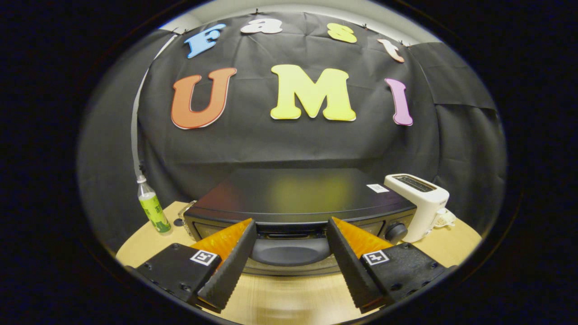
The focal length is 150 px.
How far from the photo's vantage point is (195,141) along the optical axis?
17.83 inches

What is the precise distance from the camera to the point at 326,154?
1.744 ft

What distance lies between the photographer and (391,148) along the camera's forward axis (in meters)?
0.574

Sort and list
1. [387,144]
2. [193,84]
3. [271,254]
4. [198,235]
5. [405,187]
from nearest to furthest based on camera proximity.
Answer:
[271,254] → [198,235] → [405,187] → [193,84] → [387,144]

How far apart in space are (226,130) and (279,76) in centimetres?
32.6

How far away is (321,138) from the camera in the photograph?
52.6cm

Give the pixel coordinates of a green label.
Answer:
(153, 212)

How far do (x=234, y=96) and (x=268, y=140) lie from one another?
0.807 ft

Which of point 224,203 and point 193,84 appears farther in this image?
point 193,84

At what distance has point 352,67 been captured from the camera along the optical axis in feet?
1.665

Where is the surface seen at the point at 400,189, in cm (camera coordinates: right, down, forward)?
(28.7, 7.6, 30.3)

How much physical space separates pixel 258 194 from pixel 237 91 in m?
0.475

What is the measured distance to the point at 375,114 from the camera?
21.05 inches

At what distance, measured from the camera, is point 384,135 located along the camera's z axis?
1.810 feet

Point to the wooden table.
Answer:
(289, 298)

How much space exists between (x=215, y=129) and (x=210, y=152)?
0.318 feet

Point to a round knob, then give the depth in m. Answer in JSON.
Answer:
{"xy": [396, 232], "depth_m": 0.145}

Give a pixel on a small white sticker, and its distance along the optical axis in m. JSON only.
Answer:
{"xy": [378, 188], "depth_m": 0.226}

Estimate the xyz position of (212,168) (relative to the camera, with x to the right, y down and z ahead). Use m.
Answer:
(-0.296, 0.015, 0.479)

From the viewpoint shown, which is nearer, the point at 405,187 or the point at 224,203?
the point at 224,203

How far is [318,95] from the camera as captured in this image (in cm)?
50.8
